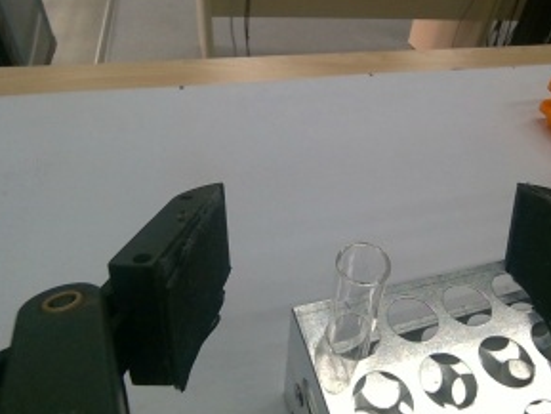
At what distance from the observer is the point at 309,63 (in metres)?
0.500

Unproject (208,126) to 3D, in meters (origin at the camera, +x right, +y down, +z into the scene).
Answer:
(-0.055, -0.068, 0.357)

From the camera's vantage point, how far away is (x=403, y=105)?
39.8cm

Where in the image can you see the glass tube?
(355,306)

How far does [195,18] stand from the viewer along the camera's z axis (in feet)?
7.953

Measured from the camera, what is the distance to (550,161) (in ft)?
1.116

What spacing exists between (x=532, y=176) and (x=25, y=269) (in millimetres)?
367

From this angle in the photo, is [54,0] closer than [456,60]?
No

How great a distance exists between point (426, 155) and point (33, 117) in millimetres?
324

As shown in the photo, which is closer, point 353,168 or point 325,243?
point 325,243

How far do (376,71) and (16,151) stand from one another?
0.378 m

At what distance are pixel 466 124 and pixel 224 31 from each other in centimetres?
152.1

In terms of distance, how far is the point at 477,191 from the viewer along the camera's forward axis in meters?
0.306

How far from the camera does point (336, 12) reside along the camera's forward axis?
150.9 cm

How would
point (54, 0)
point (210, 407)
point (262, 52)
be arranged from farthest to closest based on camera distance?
point (54, 0)
point (262, 52)
point (210, 407)

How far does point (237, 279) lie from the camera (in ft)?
0.798

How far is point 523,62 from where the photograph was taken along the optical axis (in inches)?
21.45

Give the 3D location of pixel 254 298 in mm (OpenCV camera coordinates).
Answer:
(-11, 51, 234)
